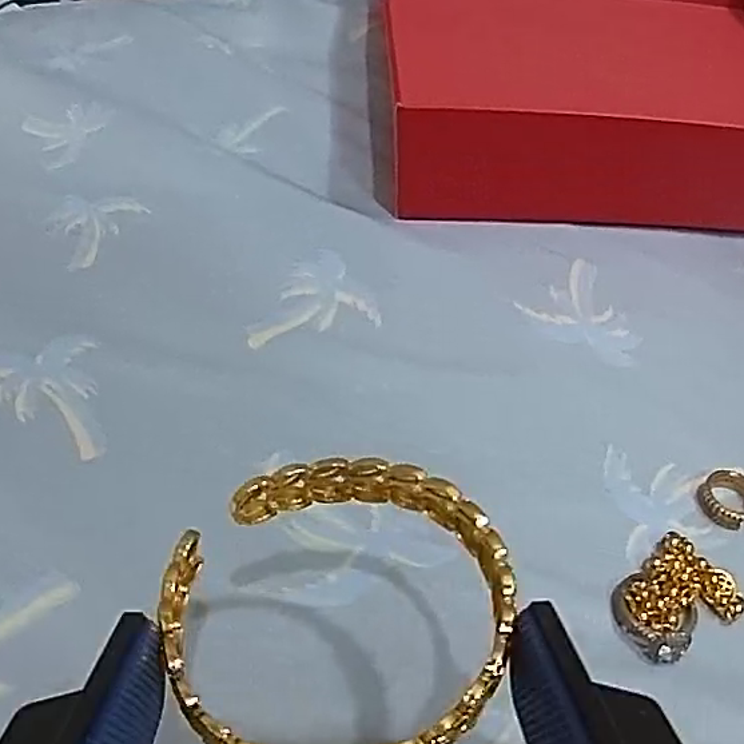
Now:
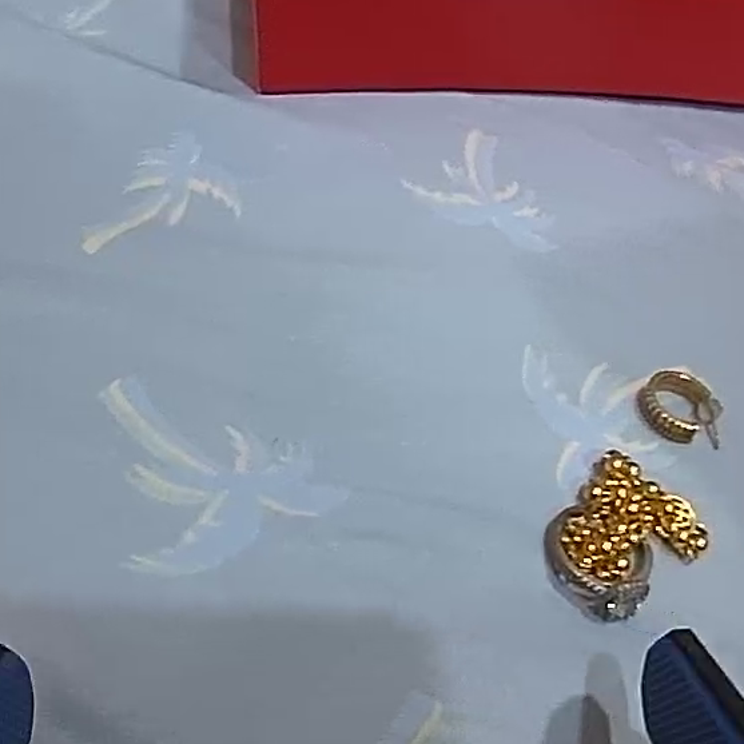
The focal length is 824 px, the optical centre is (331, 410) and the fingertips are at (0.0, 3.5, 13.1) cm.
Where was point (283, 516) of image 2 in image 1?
[405, 566]
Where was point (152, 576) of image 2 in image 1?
[298, 606]
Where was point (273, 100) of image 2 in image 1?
[408, 225]
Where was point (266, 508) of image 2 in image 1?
[392, 559]
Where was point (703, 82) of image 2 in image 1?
out of view
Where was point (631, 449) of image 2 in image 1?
[688, 532]
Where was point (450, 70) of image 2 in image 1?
[560, 204]
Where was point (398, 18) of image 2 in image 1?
[517, 163]
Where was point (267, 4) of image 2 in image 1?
[407, 142]
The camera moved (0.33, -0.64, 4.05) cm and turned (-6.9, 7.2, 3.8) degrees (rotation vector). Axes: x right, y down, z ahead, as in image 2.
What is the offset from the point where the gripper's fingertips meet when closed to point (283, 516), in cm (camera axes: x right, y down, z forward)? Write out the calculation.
Match in image 1: (405, 566)
Lens distortion: small
With the camera's turn undone = (405, 566) rotated by (6.9, -7.2, -3.8) degrees = (308, 463)
Shift in y = 463 - 516 = -53 px
Pixels from centre = 463 - 410 = 53 px
Depth = (focal length * move down - pixels from centre * move ahead) / shift = (824 * (-0.64) - 53 * 4.05) / (-53) = (-527.36 - 214.65) / (-53) = -742.01 / (-53) = 14.0 cm
Right of the camera = (x - centre x) * depth / focal length = (283 - 331) * 14.0 / 824 = -0.8 cm
Down from the camera = (y - centre y) * depth / focal length = (516 - 410) * 14.0 / 824 = 1.8 cm
From the fingertips = (right, down, depth) - fingertips = (-0.8, 1.8, 14.0) - (0.0, 3.5, 13.1) = (-0.8, -1.7, 0.9) cm
Would closing now pinch that exact spot? maybe
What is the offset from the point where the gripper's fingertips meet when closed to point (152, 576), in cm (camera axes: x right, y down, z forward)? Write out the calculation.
Match in image 1: (298, 606)
Lens distortion: small
With the camera's turn undone = (298, 606) rotated by (6.9, -7.2, -3.8) degrees = (205, 510)
Shift in y = 510 - 576 = -66 px
Pixels from centre = 510 - 410 = 100 px
Depth = (focal length * move down - pixels from centre * move ahead) / shift = (824 * (-0.64) - 100 * 4.05) / (-66) = (-527.36 - 405) / (-66) = -932.36 / (-66) = 14.1 cm
Right of the camera = (x - centre x) * depth / focal length = (152 - 331) * 14.1 / 824 = -3.1 cm
Down from the camera = (y - centre y) * depth / focal length = (576 - 410) * 14.1 / 824 = 2.8 cm
From the fingertips = (right, down, depth) - fingertips = (-3.1, 2.8, 14.1) - (0.0, 3.5, 13.1) = (-3.1, -0.7, 1.0) cm
Would closing now pinch that exact spot? maybe
